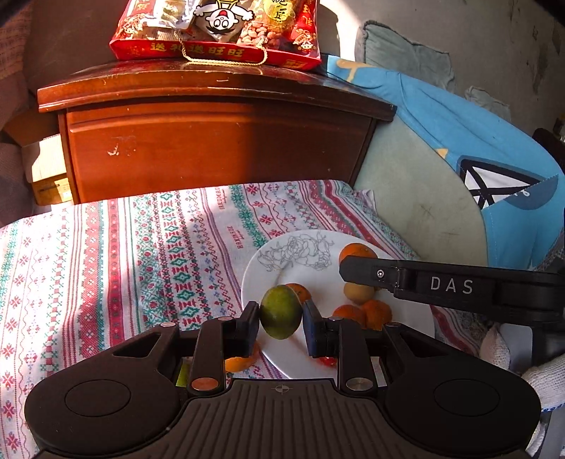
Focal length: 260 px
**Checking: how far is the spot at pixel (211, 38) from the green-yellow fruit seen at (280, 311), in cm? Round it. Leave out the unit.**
48

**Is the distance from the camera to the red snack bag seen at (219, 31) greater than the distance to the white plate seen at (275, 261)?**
yes

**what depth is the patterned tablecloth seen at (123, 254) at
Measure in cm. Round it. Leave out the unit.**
24

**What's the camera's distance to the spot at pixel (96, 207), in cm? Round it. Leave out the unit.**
26

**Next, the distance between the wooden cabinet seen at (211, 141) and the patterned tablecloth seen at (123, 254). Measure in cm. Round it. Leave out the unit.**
17

